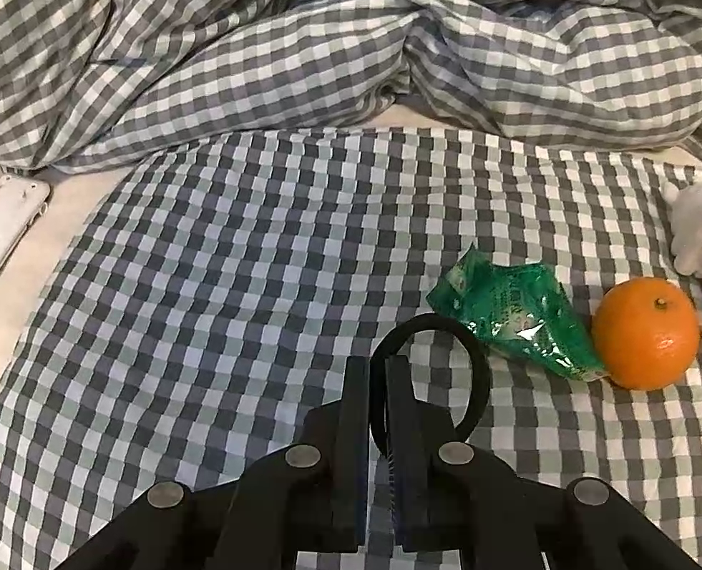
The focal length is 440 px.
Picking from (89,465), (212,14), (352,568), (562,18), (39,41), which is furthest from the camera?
(212,14)

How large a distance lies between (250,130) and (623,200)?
260 mm

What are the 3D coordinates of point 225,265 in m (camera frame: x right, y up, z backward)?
(-0.072, 0.010, -0.246)

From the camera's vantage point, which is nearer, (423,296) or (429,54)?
(423,296)

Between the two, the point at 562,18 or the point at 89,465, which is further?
the point at 562,18

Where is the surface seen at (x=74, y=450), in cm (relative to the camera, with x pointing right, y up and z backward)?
(-13.4, -8.2, -17.4)

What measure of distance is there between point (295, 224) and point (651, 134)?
0.846 ft

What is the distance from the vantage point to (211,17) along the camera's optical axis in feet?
0.880

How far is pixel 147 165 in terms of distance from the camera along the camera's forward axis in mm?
287

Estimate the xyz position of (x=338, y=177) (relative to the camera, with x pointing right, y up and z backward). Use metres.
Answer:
(-0.008, 0.068, -0.275)

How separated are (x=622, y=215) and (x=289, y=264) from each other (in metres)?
0.207

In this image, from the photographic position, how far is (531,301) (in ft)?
0.597

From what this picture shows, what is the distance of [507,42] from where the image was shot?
249mm

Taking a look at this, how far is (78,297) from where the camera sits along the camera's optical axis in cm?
22.5

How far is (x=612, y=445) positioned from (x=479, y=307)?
0.291 ft

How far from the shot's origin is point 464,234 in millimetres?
240

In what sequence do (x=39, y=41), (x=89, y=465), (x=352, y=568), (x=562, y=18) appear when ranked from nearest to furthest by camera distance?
(x=352, y=568) → (x=89, y=465) → (x=39, y=41) → (x=562, y=18)

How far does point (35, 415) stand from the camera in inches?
7.02

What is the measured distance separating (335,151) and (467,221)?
99 millimetres

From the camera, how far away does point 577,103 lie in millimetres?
248

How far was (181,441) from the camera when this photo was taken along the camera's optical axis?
181 millimetres

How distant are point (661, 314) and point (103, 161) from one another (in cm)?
37.7
